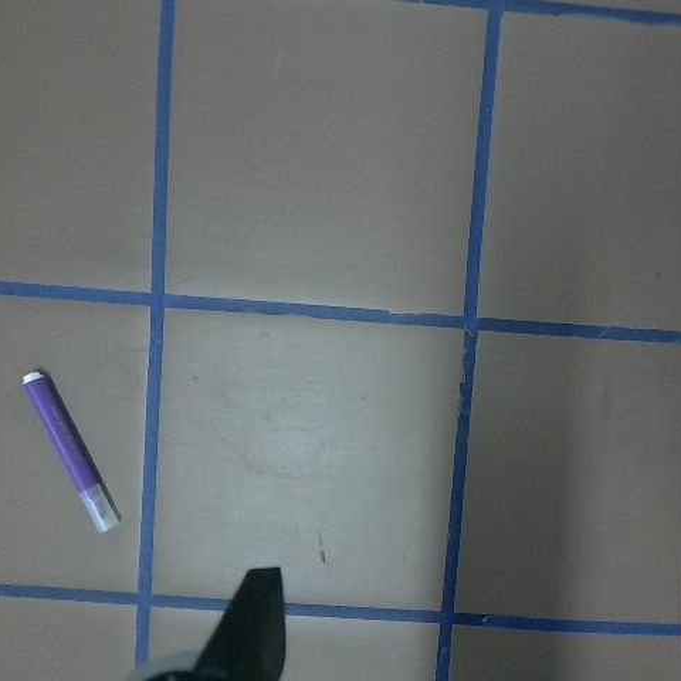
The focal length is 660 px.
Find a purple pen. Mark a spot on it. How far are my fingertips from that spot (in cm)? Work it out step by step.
Where the fingertips would meet: at (480, 579), depth ~ 16.0 cm
Purple pen: at (46, 400), depth ~ 50.0 cm
Forward = object depth - fingertip depth = 50.0 - 16.0 = 34.0 cm
Right of the fingertips ~ -30.4 cm
Down from the fingertips ~ -1.4 cm
Total distance = sqrt(forward**2 + right**2 + down**2) = sqrt(34.0**2 + (-30.4)**2 + (-1.4)**2) = 45.6 cm
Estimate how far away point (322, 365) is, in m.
0.51
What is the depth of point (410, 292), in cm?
50.6
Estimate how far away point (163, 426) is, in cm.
51.1
